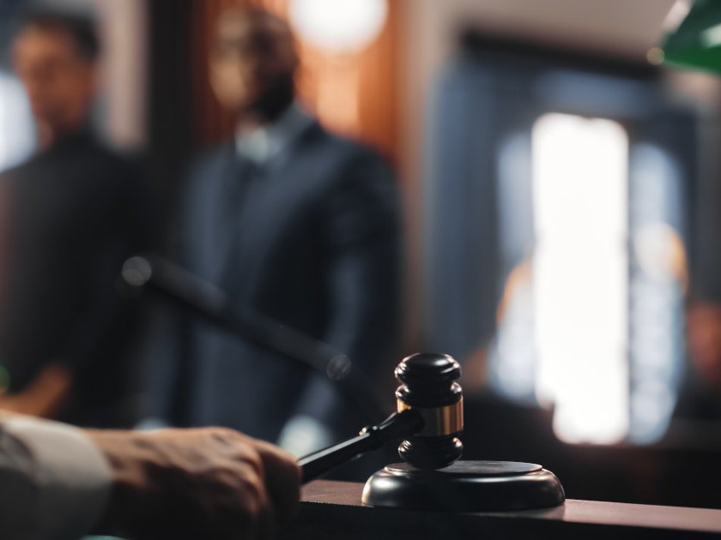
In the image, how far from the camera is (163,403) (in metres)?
2.43

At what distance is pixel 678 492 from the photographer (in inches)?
94.0

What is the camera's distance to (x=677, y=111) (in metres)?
6.17

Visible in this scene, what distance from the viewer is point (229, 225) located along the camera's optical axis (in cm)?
238

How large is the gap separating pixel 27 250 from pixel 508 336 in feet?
10.0

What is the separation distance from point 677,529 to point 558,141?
5140 millimetres

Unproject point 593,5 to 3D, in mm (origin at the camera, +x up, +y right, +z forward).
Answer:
(1639, 1442, 5748)

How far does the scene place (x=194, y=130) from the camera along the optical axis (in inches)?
164

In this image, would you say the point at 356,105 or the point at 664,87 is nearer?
the point at 356,105

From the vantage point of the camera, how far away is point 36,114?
2.89 meters

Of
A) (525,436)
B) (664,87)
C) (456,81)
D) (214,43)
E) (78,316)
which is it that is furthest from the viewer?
(664,87)

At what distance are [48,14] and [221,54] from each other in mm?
1710

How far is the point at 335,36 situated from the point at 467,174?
101 centimetres

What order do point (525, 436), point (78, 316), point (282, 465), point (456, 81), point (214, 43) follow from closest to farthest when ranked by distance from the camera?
point (282, 465) → point (525, 436) → point (78, 316) → point (214, 43) → point (456, 81)

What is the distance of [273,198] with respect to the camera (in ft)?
7.59

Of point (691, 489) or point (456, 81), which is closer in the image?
point (691, 489)

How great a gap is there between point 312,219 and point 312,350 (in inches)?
27.9

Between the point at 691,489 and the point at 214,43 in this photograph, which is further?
the point at 214,43

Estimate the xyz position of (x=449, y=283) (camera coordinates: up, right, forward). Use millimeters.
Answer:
(-71, 472, 4933)

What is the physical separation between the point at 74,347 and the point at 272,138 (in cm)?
82

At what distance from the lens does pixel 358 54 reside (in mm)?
4836

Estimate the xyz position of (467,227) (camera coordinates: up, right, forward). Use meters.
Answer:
(0.23, 0.57, 4.98)

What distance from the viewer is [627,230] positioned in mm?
5972
